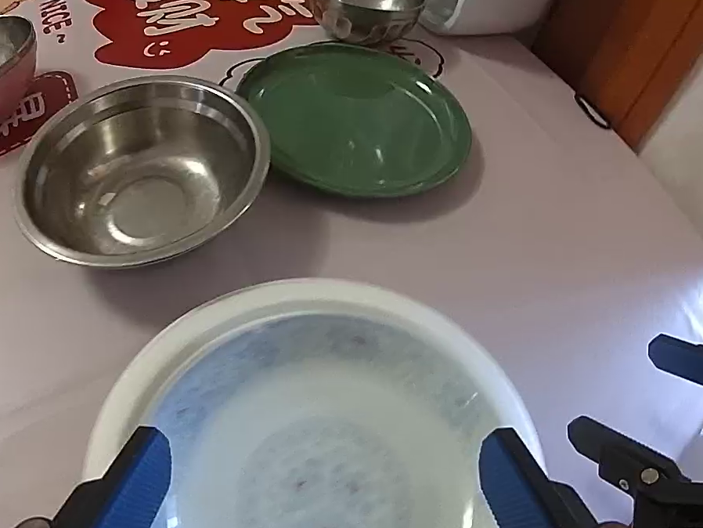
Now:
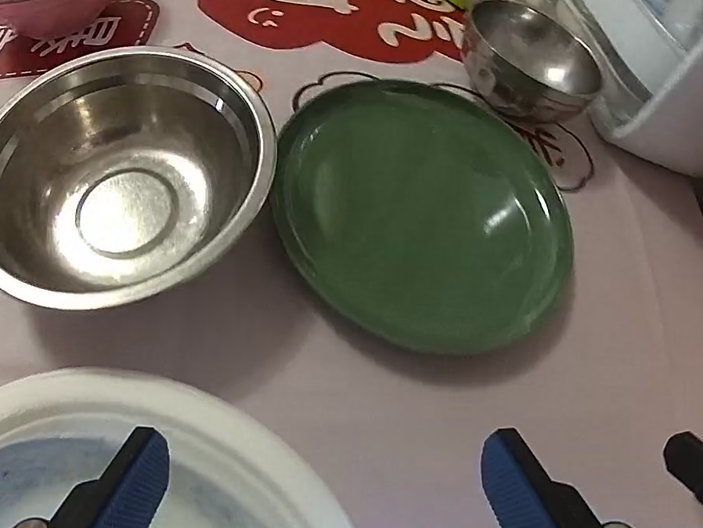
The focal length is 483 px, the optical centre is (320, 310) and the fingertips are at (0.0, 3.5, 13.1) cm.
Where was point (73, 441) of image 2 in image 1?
[225, 348]
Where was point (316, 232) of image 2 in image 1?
[296, 161]
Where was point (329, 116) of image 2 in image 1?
[263, 84]
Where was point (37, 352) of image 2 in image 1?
[134, 331]
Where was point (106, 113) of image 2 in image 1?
[117, 133]
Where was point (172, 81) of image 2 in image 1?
[147, 101]
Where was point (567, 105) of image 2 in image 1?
[407, 19]
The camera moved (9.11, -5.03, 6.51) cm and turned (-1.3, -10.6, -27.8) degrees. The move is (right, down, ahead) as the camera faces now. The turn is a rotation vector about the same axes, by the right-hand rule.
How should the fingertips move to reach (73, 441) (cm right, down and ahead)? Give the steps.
In image 1: (225, 348)
Lens distortion: too large to triangulate
Estimated depth ≈ 16.4 cm
Right of the camera ≈ -9.5 cm
Down from the camera ≈ 5.1 cm
From the fingertips = (right, down, depth) − fingertips = (-9.5, 5.1, 16.4) − (0.0, 3.5, 13.1) = (-9.5, 1.6, 3.3) cm
Between the fingers? no
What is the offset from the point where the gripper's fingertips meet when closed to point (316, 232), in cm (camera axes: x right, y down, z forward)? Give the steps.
In image 1: (296, 161)
Lens distortion: small
Corrected for the turn = (296, 161) rotated by (1.3, 10.6, 27.8) degrees = (460, 174)
Shift in x = 460 − 316 = 144 px
Pixels from centre = 460 − 320 = 140 px
Depth = (focal length × move right − pixels from centre × move ahead) ÷ shift = (483 × 9.11 − 140 × 6.51) ÷ 144 = (4400.13 − 911.4) ÷ 144 = 3488.73 ÷ 144 = 24.2 cm
Right of the camera = (x − centre x) × depth ÷ focal length = (316 − 320) × 24.2 ÷ 483 = -0.2 cm
Down from the camera = (y − centre y) × depth ÷ focal length = (232 − 310) × 24.2 ÷ 483 = -3.9 cm
From the fingertips = (right, down, depth) − fingertips = (-0.2, -3.9, 24.2) − (0.0, 3.5, 13.1) = (-0.2, -7.4, 11.1) cm
Between the fingers? no
